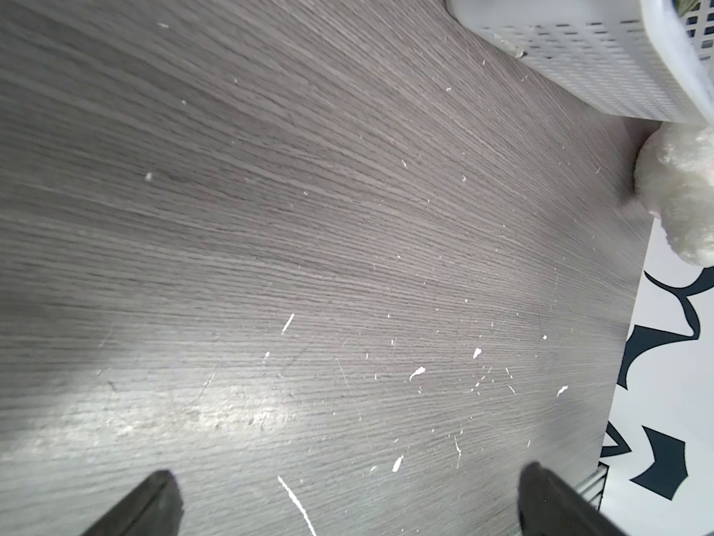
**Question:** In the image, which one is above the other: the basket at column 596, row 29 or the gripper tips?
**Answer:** The basket at column 596, row 29

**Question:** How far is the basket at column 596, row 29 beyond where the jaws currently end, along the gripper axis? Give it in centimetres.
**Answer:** 14.7 centimetres

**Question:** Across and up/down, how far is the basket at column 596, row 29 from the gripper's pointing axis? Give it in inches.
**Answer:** Right by 4.9 inches / up by 4.5 inches

